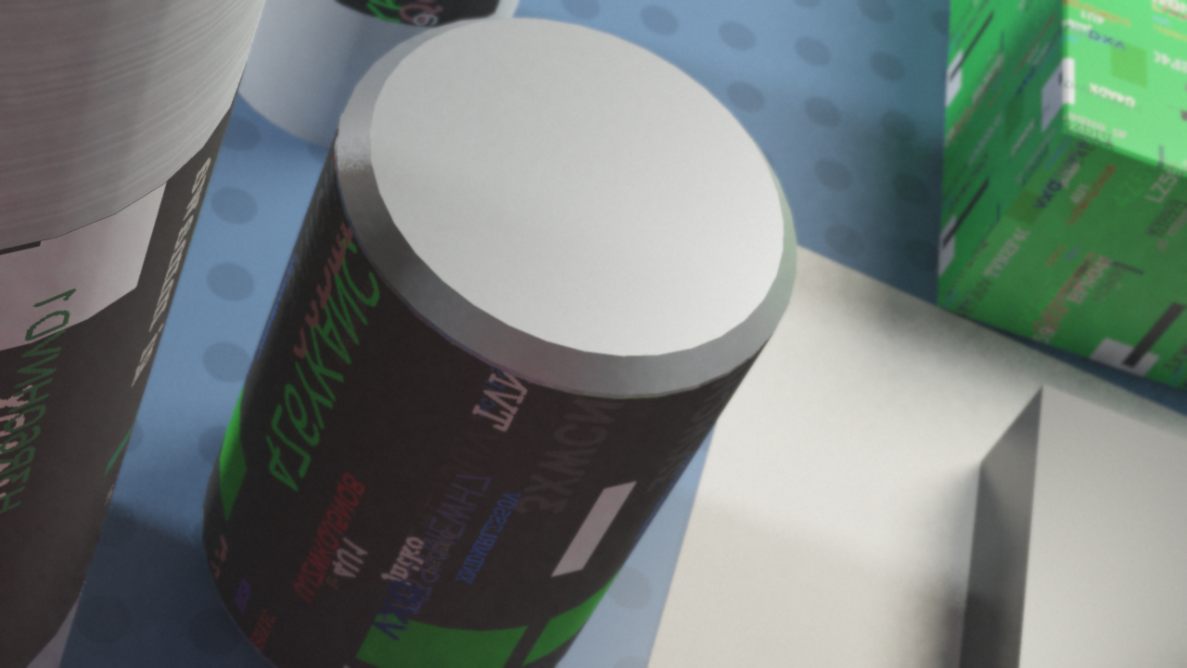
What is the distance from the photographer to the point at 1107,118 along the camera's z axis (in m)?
0.476

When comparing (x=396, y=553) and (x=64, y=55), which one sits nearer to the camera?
(x=64, y=55)

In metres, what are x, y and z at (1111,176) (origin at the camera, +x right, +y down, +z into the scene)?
(0.108, -0.033, 0.477)

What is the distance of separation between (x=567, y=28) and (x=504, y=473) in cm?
7.4

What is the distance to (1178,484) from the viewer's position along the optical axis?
46.5 cm

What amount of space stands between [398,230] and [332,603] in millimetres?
80

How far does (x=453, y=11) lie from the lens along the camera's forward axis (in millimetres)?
456

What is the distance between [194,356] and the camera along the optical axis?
440 mm

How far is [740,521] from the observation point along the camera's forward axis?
0.459 m

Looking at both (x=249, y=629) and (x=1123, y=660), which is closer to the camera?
(x=249, y=629)

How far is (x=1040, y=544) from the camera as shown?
1.452ft

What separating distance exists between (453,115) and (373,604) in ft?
0.276

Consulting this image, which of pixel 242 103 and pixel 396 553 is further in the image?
pixel 242 103

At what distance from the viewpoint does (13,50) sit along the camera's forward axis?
0.727ft

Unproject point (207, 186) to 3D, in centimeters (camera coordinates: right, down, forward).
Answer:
(-4.8, -1.8, 28.5)

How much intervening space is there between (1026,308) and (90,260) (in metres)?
0.294

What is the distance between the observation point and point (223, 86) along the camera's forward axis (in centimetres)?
25.9
